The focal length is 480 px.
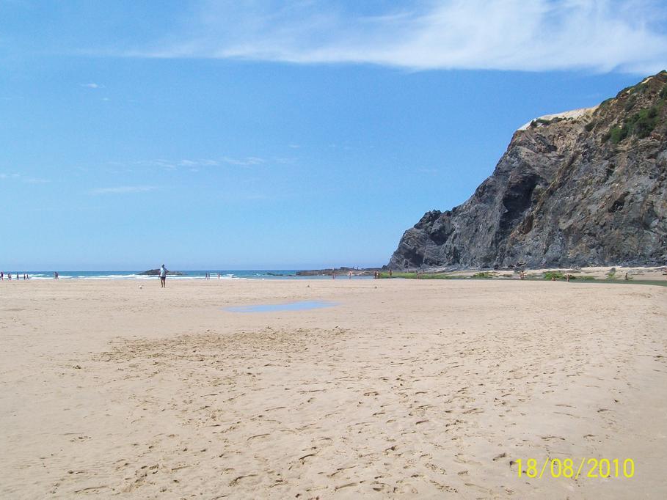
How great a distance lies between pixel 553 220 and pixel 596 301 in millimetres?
44271

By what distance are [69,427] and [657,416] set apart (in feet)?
22.0

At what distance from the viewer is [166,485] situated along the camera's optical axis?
13.0 ft

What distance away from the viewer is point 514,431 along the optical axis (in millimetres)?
4944

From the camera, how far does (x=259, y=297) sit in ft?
86.9

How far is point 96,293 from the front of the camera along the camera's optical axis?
29.1m

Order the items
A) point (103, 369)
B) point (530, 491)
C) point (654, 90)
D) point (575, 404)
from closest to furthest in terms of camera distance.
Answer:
point (530, 491), point (575, 404), point (103, 369), point (654, 90)

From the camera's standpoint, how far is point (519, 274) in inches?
2055

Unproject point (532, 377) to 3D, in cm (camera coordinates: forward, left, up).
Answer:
(707, -296, -189)

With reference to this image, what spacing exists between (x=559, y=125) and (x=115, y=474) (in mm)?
88251

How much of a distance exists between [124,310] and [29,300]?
23.0ft

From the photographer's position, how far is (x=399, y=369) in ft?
25.4

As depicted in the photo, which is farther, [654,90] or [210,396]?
[654,90]

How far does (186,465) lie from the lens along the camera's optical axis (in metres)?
4.34

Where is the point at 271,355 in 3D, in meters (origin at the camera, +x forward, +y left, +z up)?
(9.21, 1.21, -2.05)

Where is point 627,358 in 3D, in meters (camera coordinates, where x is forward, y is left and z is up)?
(8.36, -5.18, -1.91)

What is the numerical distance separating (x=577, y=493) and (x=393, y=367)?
422 cm

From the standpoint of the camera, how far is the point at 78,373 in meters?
7.71

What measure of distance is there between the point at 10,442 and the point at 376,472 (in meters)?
3.74

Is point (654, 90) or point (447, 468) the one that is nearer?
point (447, 468)

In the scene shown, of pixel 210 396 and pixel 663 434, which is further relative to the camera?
pixel 210 396

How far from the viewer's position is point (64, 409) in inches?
233

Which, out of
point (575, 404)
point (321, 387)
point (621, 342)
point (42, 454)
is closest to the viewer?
point (42, 454)
